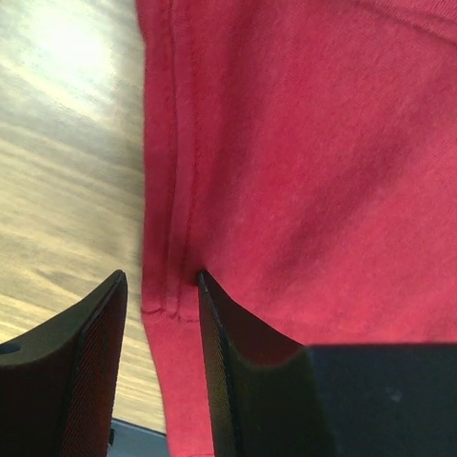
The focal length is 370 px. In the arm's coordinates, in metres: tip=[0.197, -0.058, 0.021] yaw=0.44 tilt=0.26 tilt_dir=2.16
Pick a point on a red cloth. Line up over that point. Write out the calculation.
Red cloth: pixel (311, 124)
Where the gripper would land: (161, 265)
Offset right in the picture ≈ 0.051 m
Offset up in the picture ≈ 0.061 m
Picture right, in the arm's axes = (cos(yaw), sin(yaw)) = (cos(0.44), sin(0.44)) = (0.905, 0.426)
Picture up, in the arm's axes = (-sin(yaw), cos(yaw)) = (-0.426, 0.905)
Move = offset right × picture right + offset up × picture up = 0.051 × (0.905, 0.426) + 0.061 × (-0.426, 0.905) = (0.020, 0.077) m
Goal = tip + move = (0.197, -0.058) + (0.020, 0.077) = (0.217, 0.019) m
Length of the move = √(0.020² + 0.077²) = 0.080 m
Already lined up (within 0.02 m)? 0.080 ≥ 0.02, so no
